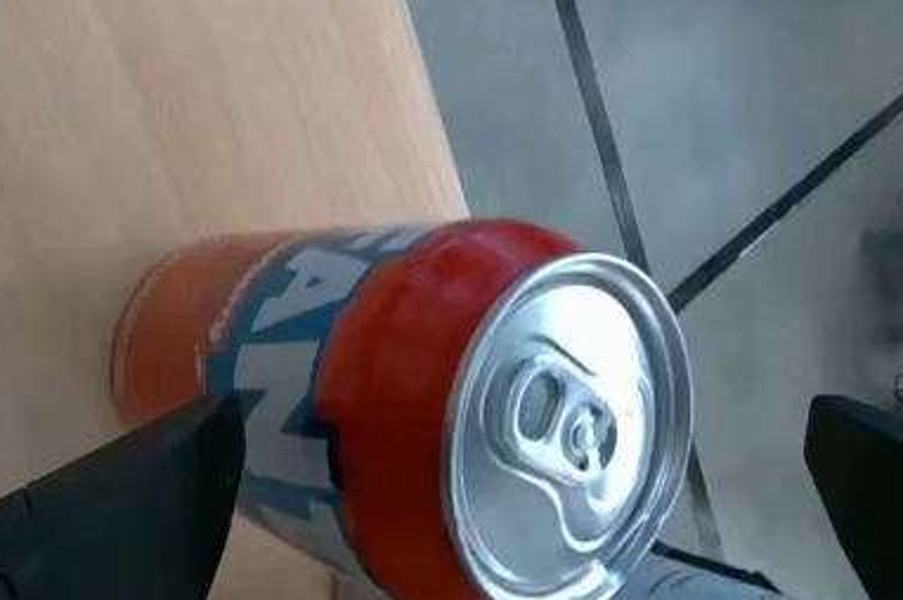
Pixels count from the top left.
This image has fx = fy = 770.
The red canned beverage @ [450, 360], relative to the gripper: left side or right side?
left
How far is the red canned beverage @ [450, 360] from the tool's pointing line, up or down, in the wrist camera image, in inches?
up by 0.5
